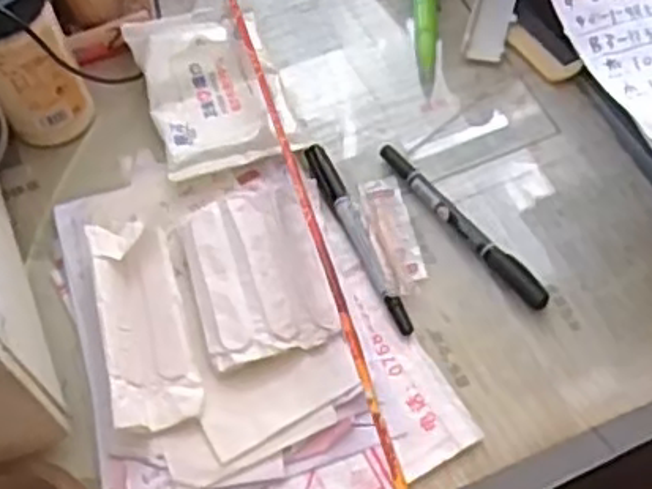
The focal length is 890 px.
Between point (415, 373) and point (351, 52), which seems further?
point (351, 52)

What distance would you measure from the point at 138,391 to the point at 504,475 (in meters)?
0.189

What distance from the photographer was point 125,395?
0.452 meters

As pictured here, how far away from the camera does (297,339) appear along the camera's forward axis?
475 millimetres

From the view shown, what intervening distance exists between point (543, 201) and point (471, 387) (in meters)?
0.129

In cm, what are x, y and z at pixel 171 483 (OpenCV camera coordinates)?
(-7.7, 11.8, 44.6)

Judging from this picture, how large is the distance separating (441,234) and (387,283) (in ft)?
0.164

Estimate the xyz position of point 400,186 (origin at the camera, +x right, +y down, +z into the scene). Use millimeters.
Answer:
(44, -34, 533)

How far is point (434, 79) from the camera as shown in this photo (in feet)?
1.912

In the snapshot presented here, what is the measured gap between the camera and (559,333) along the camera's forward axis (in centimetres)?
47.9

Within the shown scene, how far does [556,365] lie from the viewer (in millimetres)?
469

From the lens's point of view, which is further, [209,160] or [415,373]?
[209,160]

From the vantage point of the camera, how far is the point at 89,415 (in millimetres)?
474

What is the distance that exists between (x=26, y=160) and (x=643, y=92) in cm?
37.0

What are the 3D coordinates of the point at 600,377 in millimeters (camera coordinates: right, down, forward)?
(144, 70, 464)

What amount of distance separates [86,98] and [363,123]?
0.178 m

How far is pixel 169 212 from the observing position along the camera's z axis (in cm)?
53.4

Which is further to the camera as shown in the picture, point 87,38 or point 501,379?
point 87,38

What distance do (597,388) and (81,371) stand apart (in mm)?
277

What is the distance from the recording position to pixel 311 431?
1.481 ft

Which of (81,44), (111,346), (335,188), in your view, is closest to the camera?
(111,346)

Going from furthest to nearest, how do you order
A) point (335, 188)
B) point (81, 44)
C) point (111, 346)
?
point (81, 44)
point (335, 188)
point (111, 346)

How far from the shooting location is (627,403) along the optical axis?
455mm
